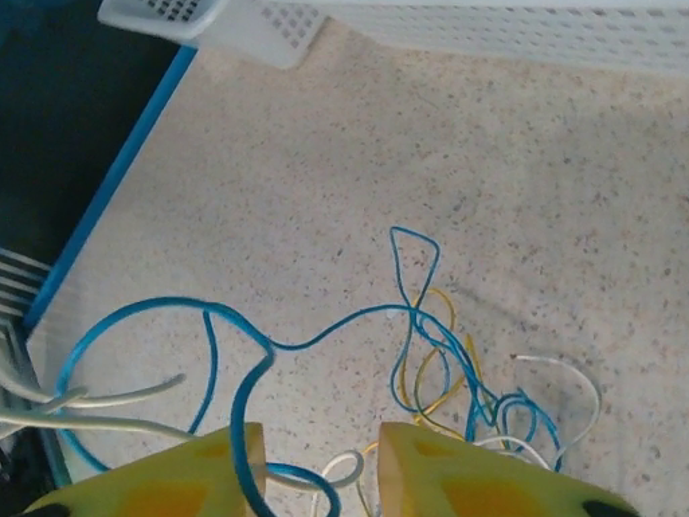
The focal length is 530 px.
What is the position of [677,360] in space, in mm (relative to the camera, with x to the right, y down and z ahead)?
(133, 41, 217)

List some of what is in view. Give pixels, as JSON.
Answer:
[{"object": "blue cable", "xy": [285, 345]}]

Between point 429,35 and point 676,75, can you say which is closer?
point 676,75

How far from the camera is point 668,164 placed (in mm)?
247

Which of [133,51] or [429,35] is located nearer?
[429,35]

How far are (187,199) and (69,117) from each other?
0.261 metres

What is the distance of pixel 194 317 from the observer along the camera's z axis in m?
0.429

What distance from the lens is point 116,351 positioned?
48.7cm

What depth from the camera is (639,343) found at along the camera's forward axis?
0.227m

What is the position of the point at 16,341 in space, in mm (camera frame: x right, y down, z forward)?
(-420, 107, 646)

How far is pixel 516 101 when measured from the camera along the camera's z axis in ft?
1.024

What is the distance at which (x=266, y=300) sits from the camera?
1.255 ft

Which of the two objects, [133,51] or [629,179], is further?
[133,51]

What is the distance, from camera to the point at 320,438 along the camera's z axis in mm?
308

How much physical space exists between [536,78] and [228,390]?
0.931 feet

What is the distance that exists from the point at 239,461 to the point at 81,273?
60.4 centimetres

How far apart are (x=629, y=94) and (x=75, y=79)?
0.610m

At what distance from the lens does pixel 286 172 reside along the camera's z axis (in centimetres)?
42.5
